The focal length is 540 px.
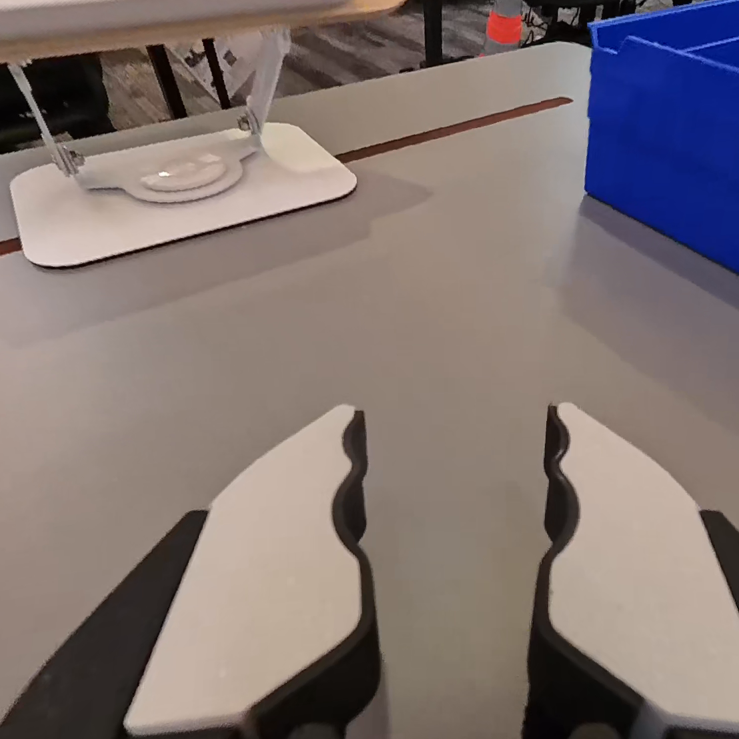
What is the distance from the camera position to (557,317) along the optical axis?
0.983ft

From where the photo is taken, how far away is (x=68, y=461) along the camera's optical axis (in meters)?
0.258

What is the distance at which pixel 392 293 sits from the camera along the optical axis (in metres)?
0.334

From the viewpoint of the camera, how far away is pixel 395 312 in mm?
318

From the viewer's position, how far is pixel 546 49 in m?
0.697

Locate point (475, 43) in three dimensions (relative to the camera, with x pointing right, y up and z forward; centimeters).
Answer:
(71.1, 196.8, 355.8)

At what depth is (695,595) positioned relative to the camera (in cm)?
6.5

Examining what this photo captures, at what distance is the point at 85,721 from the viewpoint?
6.2 centimetres

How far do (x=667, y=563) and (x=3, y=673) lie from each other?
0.698 ft

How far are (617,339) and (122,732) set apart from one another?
28.0cm

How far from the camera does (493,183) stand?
17.01 inches

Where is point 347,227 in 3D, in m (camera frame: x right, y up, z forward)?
(-0.009, 0.095, 0.398)

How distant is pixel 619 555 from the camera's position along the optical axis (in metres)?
0.074

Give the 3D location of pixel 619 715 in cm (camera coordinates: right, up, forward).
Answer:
(3.0, -4.1, 5.5)
